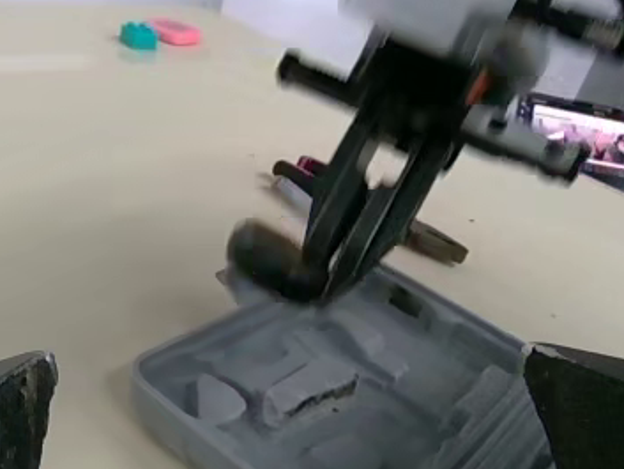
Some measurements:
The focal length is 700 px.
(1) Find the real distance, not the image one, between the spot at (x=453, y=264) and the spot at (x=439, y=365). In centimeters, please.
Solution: 13.7 cm
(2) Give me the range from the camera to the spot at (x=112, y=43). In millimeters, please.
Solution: 725 mm
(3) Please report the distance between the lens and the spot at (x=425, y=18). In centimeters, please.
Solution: 18.4 cm
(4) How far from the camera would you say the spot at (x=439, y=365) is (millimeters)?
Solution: 342 mm
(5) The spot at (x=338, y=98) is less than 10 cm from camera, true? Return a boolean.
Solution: false
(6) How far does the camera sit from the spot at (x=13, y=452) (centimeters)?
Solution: 7.8 cm
